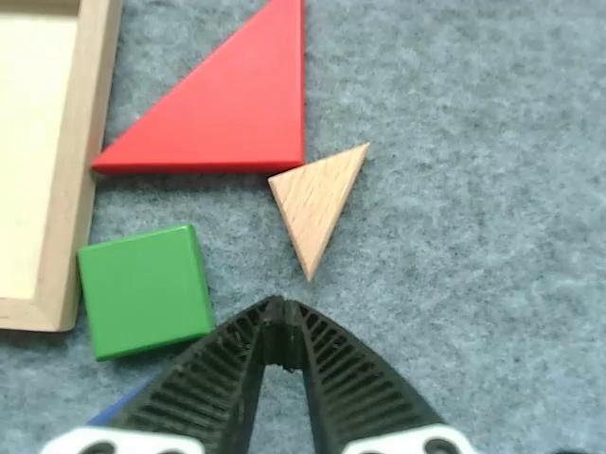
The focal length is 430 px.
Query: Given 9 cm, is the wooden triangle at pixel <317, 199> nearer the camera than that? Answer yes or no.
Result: no
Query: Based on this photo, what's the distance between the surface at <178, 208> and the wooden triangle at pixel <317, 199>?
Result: 4.7 cm
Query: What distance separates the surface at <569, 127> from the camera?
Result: 14.6 cm
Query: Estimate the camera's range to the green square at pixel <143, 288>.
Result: 12.8 cm
